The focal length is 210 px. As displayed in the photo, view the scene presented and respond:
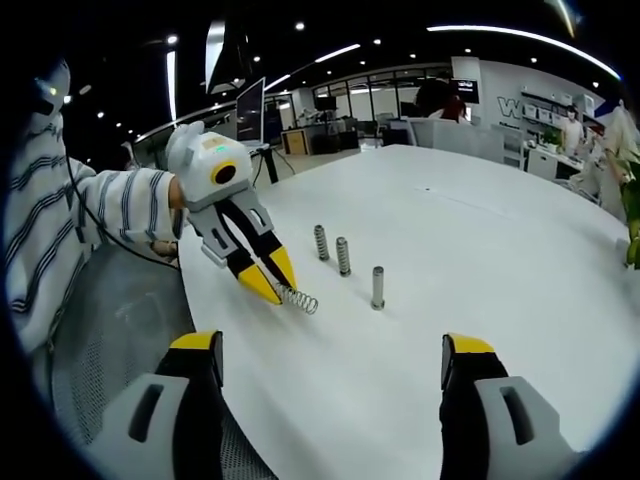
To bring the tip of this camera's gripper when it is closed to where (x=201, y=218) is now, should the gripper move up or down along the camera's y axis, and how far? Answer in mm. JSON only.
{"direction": "up", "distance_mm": 88}

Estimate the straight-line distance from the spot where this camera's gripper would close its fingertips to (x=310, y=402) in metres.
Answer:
0.096

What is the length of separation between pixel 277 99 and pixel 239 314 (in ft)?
22.541

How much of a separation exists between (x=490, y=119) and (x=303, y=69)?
5111 millimetres

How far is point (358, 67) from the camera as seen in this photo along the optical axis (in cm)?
440.0

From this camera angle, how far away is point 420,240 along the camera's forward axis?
337 mm

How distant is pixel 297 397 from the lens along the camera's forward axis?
0.537ft

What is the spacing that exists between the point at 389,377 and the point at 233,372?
167 millimetres

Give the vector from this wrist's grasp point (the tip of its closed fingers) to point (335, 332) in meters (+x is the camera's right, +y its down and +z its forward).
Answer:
(0.004, 0.037, 0.098)

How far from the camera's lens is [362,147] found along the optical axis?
4590 mm

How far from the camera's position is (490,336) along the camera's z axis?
0.170 meters

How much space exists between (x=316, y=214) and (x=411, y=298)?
29.7 centimetres

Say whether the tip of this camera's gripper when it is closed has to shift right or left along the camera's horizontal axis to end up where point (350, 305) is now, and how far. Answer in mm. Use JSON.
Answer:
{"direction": "right", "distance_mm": 23}

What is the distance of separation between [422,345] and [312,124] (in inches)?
210.14

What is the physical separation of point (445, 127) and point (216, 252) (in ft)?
4.351

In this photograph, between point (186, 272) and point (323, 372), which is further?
point (186, 272)

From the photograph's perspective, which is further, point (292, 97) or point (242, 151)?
point (292, 97)

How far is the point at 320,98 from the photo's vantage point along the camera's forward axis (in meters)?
4.257

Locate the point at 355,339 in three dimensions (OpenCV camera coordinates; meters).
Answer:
(0.029, 0.103, 0.212)

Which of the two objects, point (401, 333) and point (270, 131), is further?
point (270, 131)

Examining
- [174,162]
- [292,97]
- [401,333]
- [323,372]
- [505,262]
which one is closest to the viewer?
[174,162]

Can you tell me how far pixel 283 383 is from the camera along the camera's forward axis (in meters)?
0.178

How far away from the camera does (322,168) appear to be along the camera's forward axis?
2.673ft

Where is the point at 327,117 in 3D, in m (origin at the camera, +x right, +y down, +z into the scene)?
(-0.025, -3.137, 4.588)

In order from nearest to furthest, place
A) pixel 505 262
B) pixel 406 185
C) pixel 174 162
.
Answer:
pixel 174 162 < pixel 505 262 < pixel 406 185

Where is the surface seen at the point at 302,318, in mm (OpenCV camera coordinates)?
(-32, 91, 246)

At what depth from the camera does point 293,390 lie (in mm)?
170
